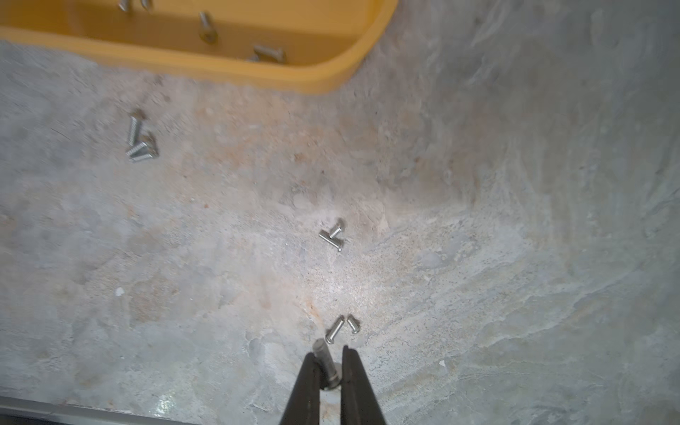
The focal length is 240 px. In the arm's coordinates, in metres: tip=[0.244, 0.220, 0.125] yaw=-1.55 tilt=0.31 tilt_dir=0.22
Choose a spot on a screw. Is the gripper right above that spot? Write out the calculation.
Screw: at (338, 323)
Spot straight below the gripper: (339, 264)
Gap right in the picture ≈ 0.000 m
Gap up in the picture ≈ -0.051 m
Picture right, in the arm's axes = (cos(yaw), sin(yaw)) = (cos(-1.55), sin(-1.55)) = (0.021, -1.000)
Picture up, in the arm's axes = (-sin(yaw), cos(yaw)) = (1.000, 0.021)
Move = gap right * picture right + gap up * picture up = 0.000 * (0.021, -1.000) + (-0.051) * (1.000, 0.021) = (-0.051, -0.001) m
Target = tip + move = (0.244, 0.220) + (-0.051, -0.001) = (0.193, 0.219) m
Distance to move = sqrt((-0.051)^2 + (-0.001)^2) = 0.051 m
Lined up (within 0.02 m)? 0.051 >= 0.02, so no
